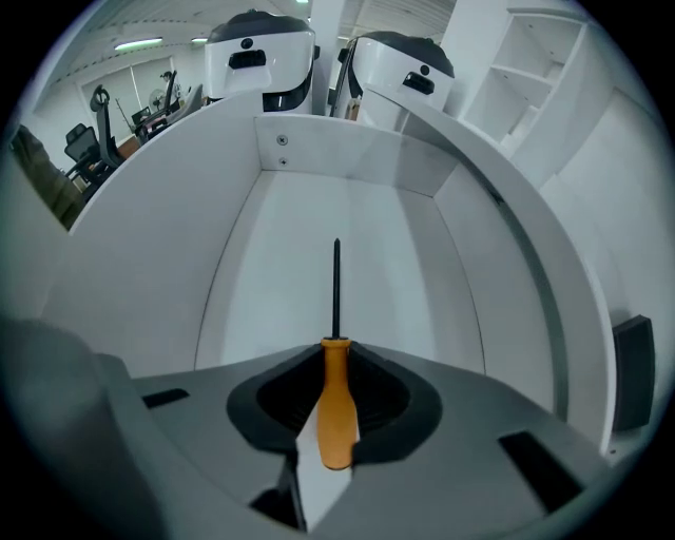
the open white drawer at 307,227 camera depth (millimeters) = 167
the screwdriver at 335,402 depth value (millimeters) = 98
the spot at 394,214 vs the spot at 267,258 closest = spot at 267,258
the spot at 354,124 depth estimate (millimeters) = 153
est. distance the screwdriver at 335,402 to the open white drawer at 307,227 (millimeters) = 163
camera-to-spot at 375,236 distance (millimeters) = 176
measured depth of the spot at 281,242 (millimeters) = 154
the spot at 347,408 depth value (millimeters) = 97
